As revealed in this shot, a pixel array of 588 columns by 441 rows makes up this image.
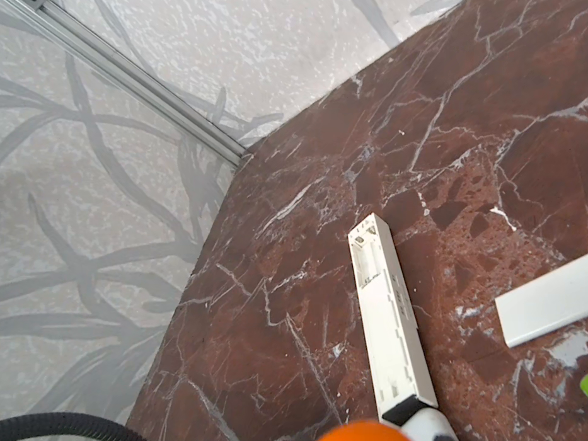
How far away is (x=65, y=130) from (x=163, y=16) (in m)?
0.217

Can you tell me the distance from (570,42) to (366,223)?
19.9 cm

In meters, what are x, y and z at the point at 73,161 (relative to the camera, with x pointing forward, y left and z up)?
(0.701, 0.317, 0.084)

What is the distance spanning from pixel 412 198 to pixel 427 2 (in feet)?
0.940

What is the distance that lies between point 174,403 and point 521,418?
39.8 cm

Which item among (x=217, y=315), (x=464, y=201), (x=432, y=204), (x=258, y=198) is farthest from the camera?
(x=258, y=198)

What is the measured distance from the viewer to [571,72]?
0.267 meters

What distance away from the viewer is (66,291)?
2.170ft

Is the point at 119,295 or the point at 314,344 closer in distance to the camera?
the point at 314,344

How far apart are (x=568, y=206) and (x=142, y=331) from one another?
633 millimetres

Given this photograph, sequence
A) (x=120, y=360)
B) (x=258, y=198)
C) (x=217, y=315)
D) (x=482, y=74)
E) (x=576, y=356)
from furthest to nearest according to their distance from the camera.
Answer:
(x=120, y=360) → (x=258, y=198) → (x=217, y=315) → (x=482, y=74) → (x=576, y=356)

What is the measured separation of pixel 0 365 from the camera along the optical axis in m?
0.605

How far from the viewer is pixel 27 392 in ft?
2.010

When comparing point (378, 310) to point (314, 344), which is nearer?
point (378, 310)

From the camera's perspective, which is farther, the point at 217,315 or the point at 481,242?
the point at 217,315

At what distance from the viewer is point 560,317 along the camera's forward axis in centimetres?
19.5

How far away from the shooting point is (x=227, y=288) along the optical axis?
54.8 centimetres

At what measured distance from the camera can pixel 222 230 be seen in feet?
2.180

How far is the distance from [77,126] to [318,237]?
1.554 ft

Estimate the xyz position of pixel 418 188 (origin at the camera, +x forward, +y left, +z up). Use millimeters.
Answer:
(341, -106, 25)

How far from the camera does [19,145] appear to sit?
66.9 cm

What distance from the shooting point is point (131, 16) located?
2.229 feet

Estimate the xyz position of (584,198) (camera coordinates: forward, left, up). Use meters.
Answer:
(0.217, -0.166, 0.012)
